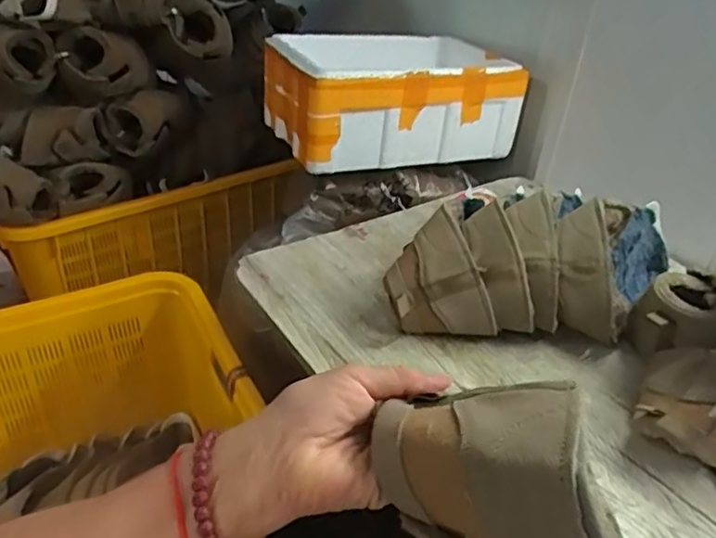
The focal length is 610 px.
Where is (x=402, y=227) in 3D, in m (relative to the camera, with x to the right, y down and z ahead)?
(0.071, -0.066, 0.979)

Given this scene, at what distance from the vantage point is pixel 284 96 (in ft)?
3.534

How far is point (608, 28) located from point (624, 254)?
43.4cm

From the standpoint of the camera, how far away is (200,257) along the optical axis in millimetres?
1523

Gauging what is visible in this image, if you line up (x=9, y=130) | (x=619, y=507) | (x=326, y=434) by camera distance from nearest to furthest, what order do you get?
(x=326, y=434) → (x=619, y=507) → (x=9, y=130)

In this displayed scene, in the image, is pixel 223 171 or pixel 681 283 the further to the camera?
pixel 223 171

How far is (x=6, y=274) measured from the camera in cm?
174.9

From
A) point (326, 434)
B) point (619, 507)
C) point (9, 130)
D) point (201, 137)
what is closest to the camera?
point (326, 434)

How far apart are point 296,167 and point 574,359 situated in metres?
0.913

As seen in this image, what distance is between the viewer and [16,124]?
3.850 ft

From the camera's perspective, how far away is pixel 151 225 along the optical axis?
1.377m

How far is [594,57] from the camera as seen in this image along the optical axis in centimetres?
104.3

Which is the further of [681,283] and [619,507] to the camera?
[681,283]

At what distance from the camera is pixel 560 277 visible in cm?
71.7

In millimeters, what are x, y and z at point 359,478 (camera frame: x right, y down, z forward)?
(1, 107, 310)

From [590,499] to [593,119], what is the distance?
0.995 metres

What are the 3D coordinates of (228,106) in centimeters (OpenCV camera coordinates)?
(-29.5, -37.2, 139.1)

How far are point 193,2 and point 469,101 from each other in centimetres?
53.4

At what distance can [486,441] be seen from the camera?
28.2 cm

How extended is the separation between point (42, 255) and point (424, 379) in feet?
3.775

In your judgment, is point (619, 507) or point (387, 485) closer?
point (387, 485)

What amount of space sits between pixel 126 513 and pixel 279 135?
2.930ft

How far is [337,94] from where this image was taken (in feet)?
3.098
